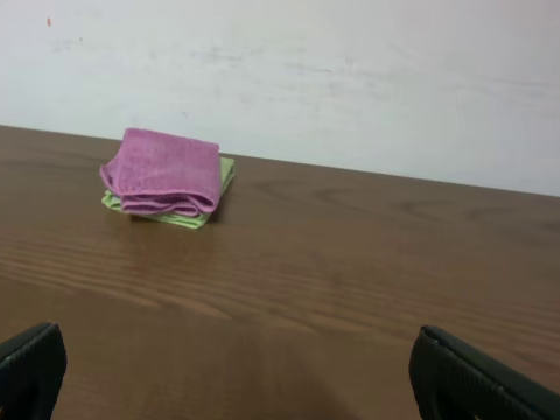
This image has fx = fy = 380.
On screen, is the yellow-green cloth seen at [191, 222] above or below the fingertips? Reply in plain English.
In the photo, the yellow-green cloth seen at [191, 222] is above the fingertips.

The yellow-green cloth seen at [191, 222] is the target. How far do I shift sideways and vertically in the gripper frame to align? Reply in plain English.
The gripper should go 0.050 metres left and 0.132 metres down.

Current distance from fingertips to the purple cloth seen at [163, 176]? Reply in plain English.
Close to 0.341 metres.

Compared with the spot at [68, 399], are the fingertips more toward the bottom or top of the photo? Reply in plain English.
The fingertips are closer to the top edge than the spot at [68, 399].

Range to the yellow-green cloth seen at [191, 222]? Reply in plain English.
Somewhere near 0.438 metres.

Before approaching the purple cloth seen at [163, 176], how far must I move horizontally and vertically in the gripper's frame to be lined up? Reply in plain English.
The alignment correction needed for the purple cloth seen at [163, 176] in gripper coordinates is 0.079 metres left and 0.079 metres down.

